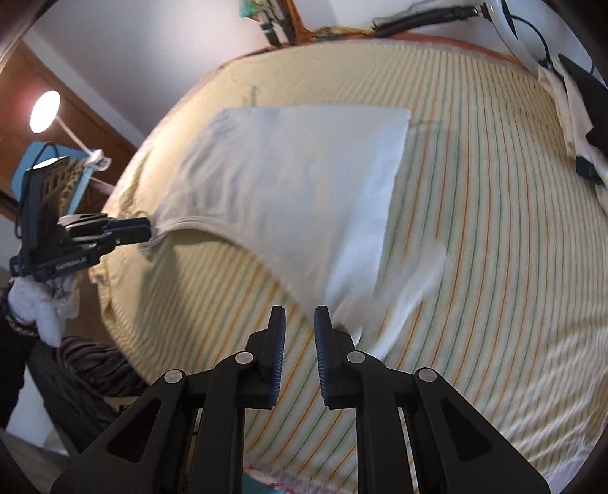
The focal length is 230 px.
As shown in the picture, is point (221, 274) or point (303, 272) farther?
point (221, 274)

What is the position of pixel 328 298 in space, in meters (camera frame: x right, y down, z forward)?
(0.016, 0.028, 0.137)

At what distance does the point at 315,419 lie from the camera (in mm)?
114

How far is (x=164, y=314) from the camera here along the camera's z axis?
188 millimetres

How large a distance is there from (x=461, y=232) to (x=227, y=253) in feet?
0.56

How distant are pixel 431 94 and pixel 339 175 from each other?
14.9 centimetres

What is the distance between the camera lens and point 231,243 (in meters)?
0.19

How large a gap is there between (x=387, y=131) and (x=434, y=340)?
151mm

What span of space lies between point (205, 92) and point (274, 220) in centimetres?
43.5

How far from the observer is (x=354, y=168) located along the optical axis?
16.1 cm

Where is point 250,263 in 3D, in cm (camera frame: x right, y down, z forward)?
(-3.7, 0.9, 17.3)

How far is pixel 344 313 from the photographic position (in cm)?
13.1

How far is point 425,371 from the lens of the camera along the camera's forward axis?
6.5cm

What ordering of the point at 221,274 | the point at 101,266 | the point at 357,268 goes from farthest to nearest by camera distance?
1. the point at 101,266
2. the point at 221,274
3. the point at 357,268

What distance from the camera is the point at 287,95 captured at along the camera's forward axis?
24.1 centimetres

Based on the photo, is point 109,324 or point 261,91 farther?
point 261,91

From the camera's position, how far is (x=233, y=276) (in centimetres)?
17.4

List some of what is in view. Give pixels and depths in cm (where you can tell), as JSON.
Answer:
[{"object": "strap", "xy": [410, 288], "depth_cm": 12.3}, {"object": "lamp", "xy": [46, 110]}]
